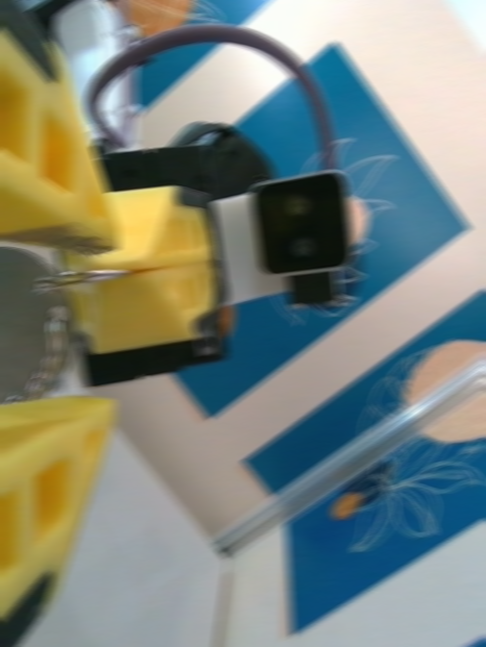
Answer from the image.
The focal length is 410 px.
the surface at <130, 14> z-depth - 722 mm
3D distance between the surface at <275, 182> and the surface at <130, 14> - 765 mm
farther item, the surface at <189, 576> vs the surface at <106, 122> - The surface at <189, 576>
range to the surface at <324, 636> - 536 mm
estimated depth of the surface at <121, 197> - 122 mm
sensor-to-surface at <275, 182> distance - 179 mm
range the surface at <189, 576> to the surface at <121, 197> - 723 mm
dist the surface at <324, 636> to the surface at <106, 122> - 641 mm
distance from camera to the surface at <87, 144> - 74 mm
